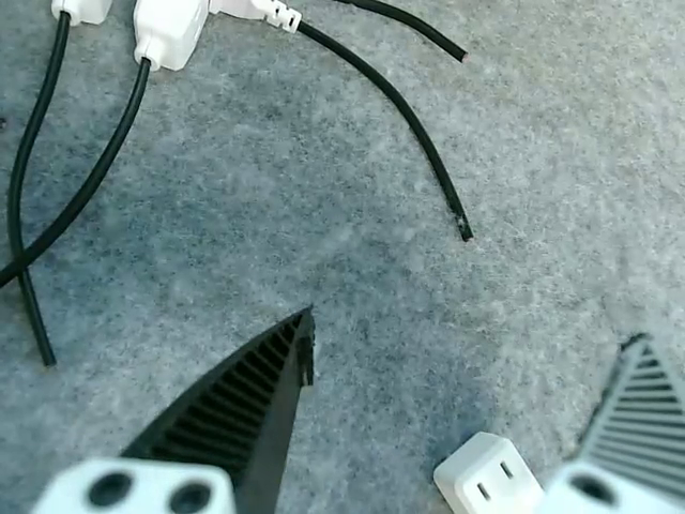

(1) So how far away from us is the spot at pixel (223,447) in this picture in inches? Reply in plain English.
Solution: Roughly 3.4 inches from the viewpoint.
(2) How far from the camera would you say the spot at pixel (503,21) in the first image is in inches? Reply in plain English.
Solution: Depth: 8.6 inches.
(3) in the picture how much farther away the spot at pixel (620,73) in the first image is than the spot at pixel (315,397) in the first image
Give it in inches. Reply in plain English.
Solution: That's about 1.8 inches.
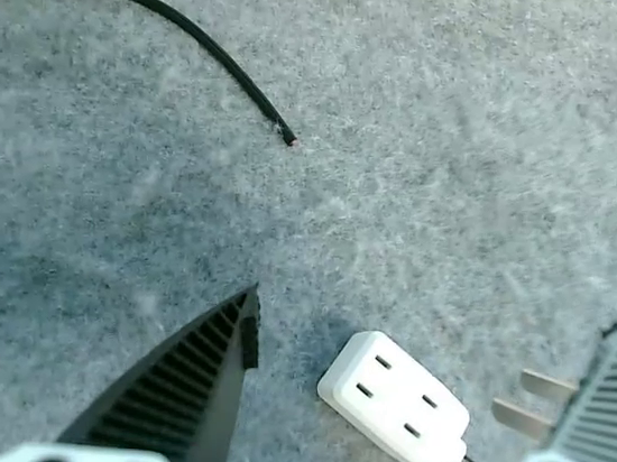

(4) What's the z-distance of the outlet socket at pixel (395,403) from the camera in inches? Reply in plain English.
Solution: The depth is 5.3 inches.
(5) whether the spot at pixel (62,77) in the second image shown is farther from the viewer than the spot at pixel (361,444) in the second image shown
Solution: Yes
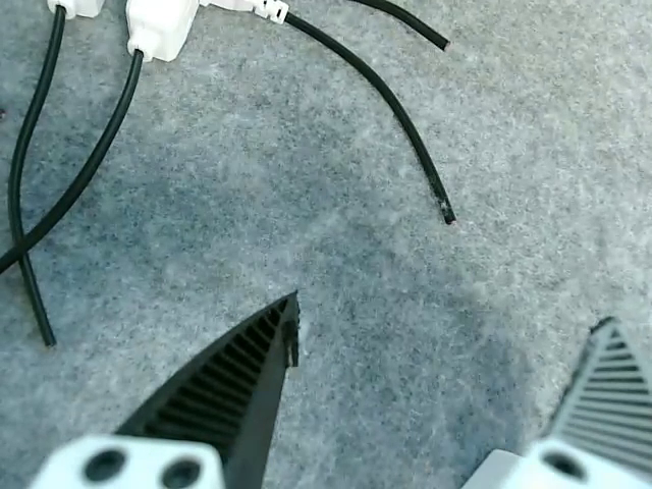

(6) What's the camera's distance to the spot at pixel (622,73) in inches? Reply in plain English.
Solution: About 8.1 inches from the camera.
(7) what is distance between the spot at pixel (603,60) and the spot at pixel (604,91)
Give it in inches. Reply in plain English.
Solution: Somewhere around 0.7 inches.
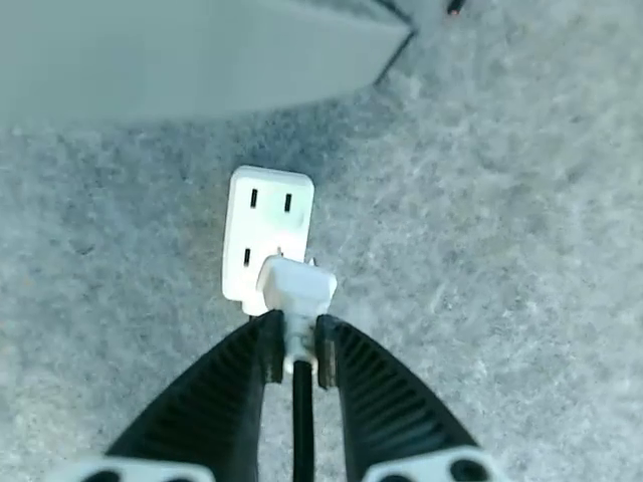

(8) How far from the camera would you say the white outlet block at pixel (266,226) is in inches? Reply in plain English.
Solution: The depth is 6.6 inches.
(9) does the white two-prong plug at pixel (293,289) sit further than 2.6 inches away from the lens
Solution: Yes
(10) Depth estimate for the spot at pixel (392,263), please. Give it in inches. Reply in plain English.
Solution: It's roughly 7.5 inches from the lens.
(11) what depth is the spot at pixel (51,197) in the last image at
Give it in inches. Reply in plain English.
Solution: It's 6.3 inches away.
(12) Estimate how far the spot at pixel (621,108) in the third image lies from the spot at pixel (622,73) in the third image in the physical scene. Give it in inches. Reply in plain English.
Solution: 0.8 inches
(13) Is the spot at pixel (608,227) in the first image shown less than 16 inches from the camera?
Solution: Yes
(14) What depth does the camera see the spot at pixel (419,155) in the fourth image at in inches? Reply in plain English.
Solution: It's about 7.1 inches away.
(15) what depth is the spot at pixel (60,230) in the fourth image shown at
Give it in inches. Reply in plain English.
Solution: 6.4 inches.
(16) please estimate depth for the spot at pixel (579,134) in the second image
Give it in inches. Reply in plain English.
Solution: It's about 6.6 inches away.
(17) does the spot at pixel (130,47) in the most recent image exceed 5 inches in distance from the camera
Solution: Yes
